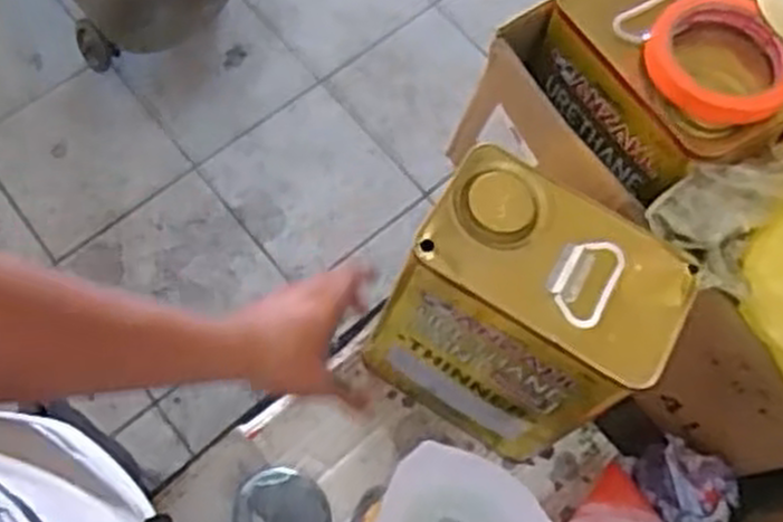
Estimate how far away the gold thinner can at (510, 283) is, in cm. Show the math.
Endpoints: (411, 247), (656, 384)
Real size ~ 21.0 cm
Apparent size = sqrt((656 - 411)**2 + (384 - 247)**2) = 281 px
Focal length ~ 890 px
Distance from the camera = focal length * real size / apparent size = 890 * 21.0 / 281 = 66.5 cm
